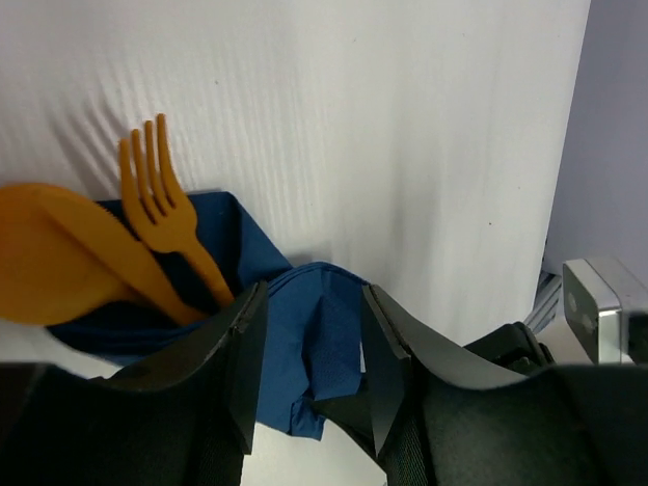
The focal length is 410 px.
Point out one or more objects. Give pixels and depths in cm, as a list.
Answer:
- orange spoon (51,264): 11.0 cm
- orange fork (167,217): 13.9 cm

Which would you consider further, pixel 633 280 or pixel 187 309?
pixel 633 280

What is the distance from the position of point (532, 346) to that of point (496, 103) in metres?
0.19

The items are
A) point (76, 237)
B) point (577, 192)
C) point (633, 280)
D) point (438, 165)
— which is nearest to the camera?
point (76, 237)

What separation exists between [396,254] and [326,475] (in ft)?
0.56

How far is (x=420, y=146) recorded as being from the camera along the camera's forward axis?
25.7 centimetres

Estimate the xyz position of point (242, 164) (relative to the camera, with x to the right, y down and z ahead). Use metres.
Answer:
(-0.034, -0.033, 0.171)

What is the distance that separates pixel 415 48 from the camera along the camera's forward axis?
227mm

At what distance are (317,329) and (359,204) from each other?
0.242ft

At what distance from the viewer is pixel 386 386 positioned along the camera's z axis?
95 mm

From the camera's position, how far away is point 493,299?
436mm

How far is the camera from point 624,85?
47.2 cm

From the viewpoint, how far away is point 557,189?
22.84 inches

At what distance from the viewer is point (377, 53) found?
207mm

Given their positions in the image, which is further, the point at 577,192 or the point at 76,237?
the point at 577,192

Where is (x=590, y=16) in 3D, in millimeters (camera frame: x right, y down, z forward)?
(285, -243, 434)

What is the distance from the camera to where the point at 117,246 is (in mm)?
122

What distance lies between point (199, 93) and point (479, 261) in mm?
305
